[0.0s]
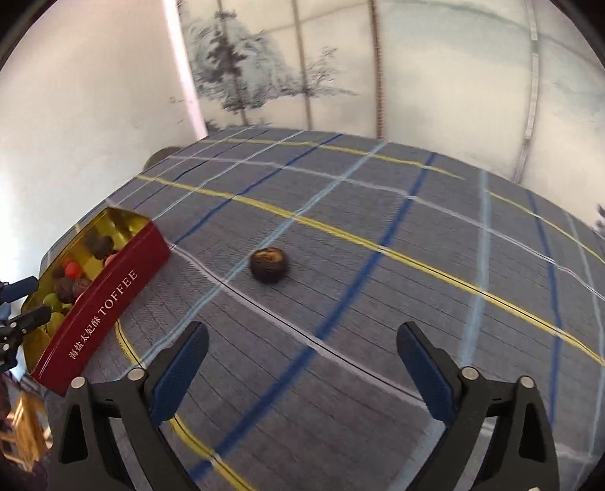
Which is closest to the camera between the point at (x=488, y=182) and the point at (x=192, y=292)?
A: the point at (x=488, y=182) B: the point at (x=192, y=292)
B
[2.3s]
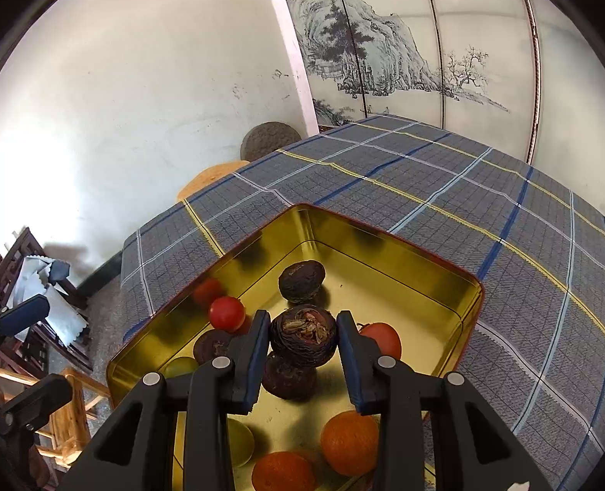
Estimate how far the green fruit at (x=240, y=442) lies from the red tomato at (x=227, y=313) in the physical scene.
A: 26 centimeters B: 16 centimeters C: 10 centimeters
C
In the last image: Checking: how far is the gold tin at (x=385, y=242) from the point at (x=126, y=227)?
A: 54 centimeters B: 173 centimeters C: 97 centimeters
B
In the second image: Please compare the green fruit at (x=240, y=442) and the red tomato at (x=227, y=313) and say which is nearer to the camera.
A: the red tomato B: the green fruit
B
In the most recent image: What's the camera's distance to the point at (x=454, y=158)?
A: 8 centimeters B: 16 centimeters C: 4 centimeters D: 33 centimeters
D
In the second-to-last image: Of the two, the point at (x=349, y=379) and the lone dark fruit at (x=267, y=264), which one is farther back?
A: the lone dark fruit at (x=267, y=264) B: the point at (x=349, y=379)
A
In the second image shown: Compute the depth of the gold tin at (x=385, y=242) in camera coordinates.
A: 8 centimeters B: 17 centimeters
B
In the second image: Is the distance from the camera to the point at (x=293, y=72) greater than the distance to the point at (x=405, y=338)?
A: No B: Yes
B
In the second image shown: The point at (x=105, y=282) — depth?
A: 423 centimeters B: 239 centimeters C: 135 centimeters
C
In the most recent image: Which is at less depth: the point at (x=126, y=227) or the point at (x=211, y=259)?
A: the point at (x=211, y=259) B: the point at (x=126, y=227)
A
